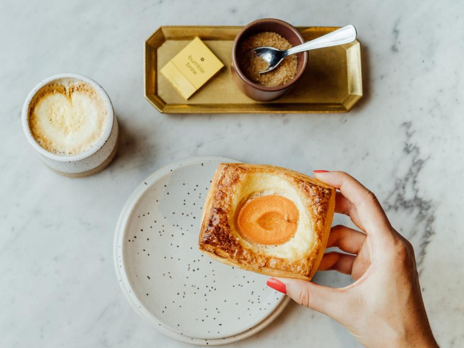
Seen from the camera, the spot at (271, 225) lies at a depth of 0.584 metres.
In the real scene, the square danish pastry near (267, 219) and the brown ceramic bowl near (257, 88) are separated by 0.144 metres, point to point.
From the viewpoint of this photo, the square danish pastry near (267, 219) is 0.585 metres away.
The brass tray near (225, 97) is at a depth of 0.697 metres.
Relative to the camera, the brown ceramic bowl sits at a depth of 0.655 metres.
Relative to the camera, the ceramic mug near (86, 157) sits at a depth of 0.623 metres.
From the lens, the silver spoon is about 0.658 metres away.
